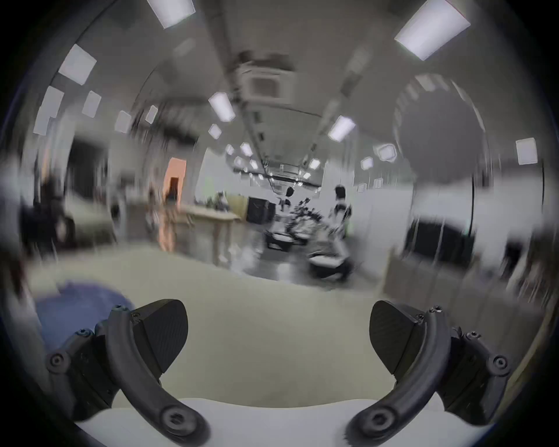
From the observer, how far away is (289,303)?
81.7cm

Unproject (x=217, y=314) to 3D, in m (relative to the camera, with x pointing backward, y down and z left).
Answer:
(-0.671, 0.428, 0.294)

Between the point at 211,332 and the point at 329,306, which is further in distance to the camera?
the point at 329,306

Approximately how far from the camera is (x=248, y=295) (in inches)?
35.49

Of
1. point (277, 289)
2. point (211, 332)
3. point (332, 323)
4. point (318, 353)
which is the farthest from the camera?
point (277, 289)

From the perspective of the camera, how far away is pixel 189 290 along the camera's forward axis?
873 millimetres

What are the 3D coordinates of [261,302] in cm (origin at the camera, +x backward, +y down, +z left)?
(-82.3, 42.5, 9.9)

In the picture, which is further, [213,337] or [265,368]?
[213,337]

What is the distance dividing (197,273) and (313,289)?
88.4 centimetres

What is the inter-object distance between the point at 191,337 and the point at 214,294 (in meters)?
0.393

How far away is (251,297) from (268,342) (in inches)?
15.46

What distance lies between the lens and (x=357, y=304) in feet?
2.483

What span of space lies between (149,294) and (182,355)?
0.556m

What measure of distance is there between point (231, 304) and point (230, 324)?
0.183 m

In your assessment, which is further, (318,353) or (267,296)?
(267,296)

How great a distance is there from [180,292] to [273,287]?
0.597 meters

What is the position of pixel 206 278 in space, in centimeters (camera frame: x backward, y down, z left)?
(-110.0, 40.1, 53.8)

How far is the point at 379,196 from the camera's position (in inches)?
111.51

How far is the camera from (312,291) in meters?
0.980

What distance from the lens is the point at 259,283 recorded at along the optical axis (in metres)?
1.097

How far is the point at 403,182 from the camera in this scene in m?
2.155

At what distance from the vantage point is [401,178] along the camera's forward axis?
7.173 ft

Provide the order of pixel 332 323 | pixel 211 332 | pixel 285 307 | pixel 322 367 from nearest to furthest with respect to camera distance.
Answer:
1. pixel 322 367
2. pixel 211 332
3. pixel 332 323
4. pixel 285 307
